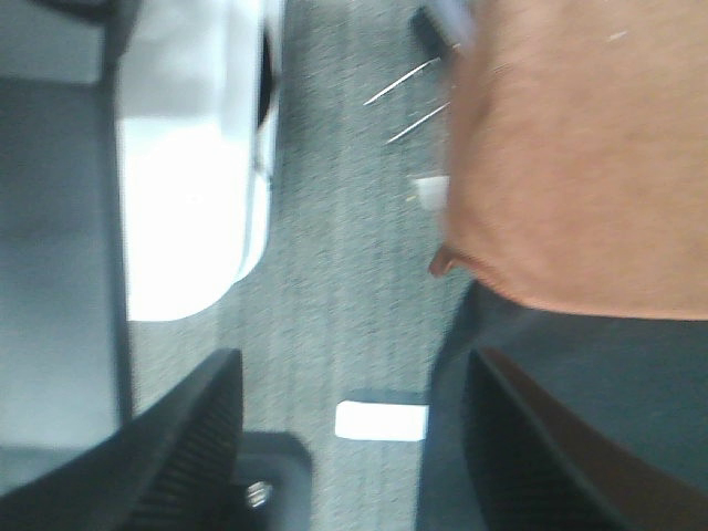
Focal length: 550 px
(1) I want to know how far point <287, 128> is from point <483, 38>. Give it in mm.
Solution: 769 mm
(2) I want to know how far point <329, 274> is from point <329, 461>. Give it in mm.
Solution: 365 mm
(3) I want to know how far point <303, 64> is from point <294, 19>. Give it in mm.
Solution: 80 mm
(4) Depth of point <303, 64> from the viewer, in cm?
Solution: 100.9 cm
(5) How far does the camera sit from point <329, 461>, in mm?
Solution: 1079 mm
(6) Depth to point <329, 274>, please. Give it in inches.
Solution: 41.2 in
